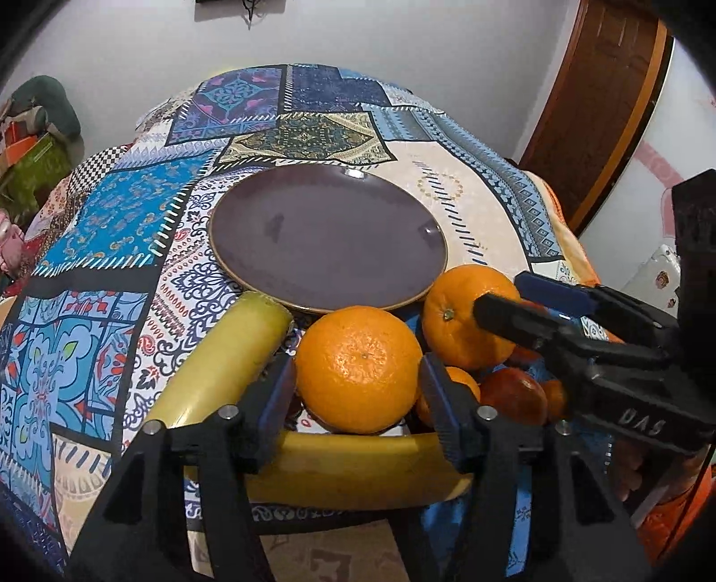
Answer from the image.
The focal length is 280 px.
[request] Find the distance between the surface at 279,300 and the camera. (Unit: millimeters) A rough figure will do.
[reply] Estimated at 153 millimetres.
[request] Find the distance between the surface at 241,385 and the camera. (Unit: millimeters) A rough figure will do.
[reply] Estimated at 118 millimetres.
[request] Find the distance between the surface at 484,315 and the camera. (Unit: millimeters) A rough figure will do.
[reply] Estimated at 123 millimetres.
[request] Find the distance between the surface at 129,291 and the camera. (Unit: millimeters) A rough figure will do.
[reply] Estimated at 154 millimetres.
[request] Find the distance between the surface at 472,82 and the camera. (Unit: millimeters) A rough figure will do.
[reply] Estimated at 1262 millimetres.
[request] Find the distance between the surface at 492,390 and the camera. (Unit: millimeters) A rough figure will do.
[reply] Estimated at 131 millimetres.
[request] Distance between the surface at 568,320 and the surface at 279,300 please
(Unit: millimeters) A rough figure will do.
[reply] They're about 148 millimetres apart.
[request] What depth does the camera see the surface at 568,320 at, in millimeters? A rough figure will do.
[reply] It's about 91 millimetres away.
